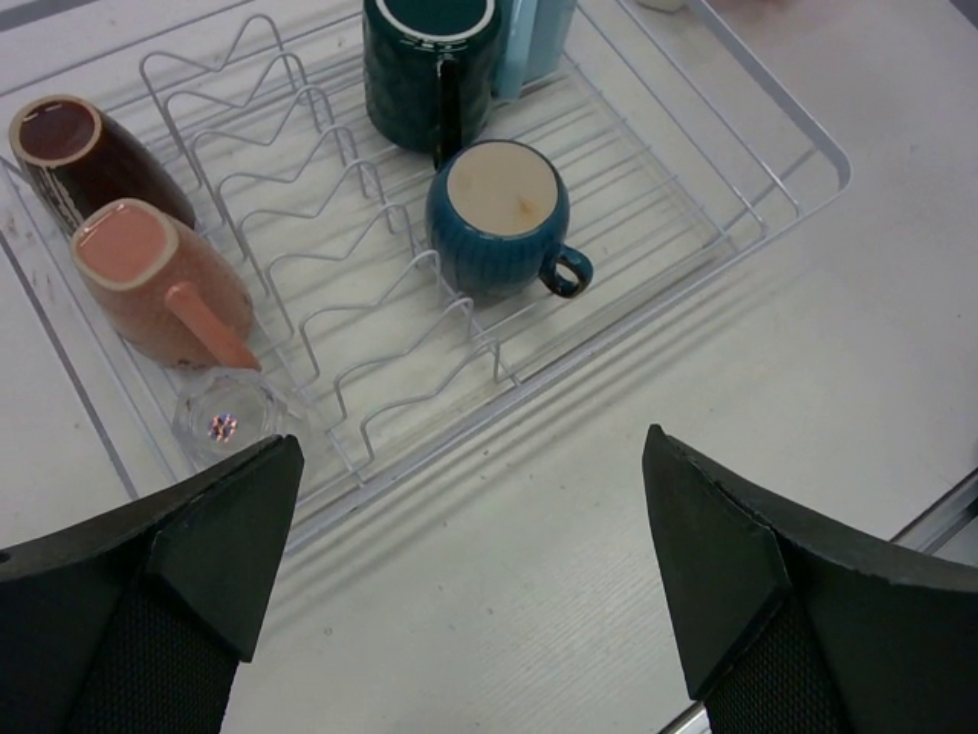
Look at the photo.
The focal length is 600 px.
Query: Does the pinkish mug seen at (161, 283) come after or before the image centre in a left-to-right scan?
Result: Before.
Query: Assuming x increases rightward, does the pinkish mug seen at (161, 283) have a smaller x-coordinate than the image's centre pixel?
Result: Yes.
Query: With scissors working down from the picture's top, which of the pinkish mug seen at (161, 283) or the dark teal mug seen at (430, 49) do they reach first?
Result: The dark teal mug.
